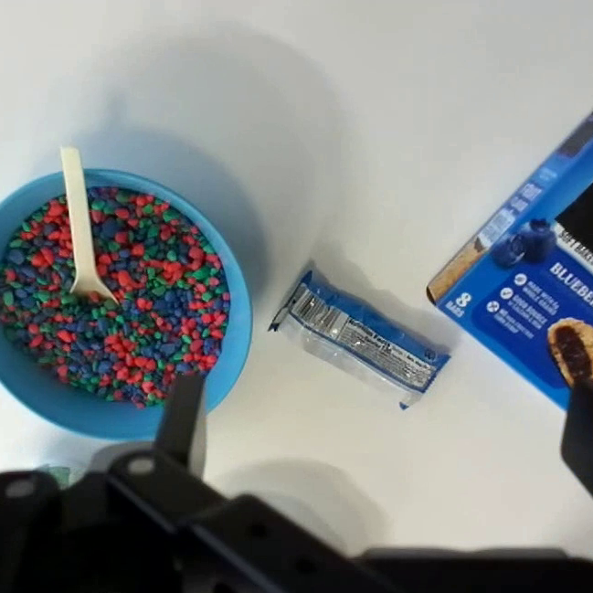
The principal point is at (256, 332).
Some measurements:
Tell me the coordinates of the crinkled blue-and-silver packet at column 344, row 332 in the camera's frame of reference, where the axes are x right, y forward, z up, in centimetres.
(5.8, 44.5, 0.0)
